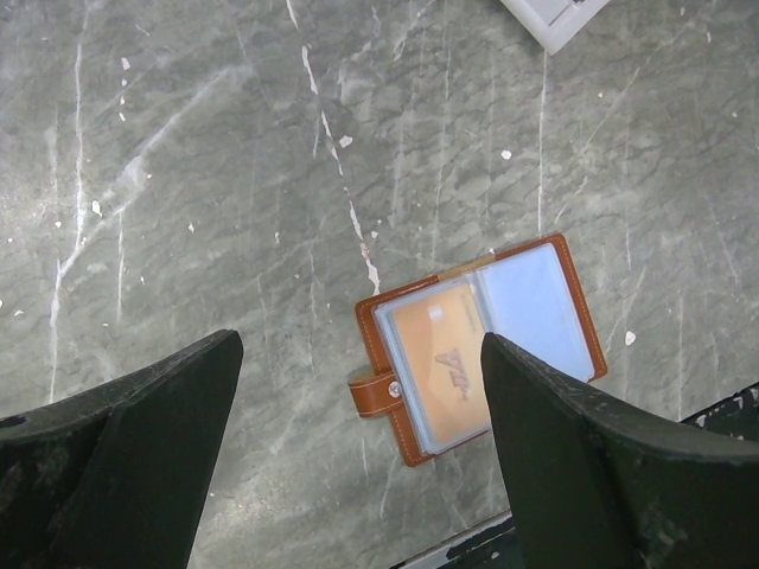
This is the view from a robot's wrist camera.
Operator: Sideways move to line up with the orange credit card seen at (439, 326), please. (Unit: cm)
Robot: right by 3.5
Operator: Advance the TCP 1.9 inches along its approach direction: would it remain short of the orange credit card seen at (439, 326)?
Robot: yes
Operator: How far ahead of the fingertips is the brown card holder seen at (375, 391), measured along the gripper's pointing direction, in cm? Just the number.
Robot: 4.4
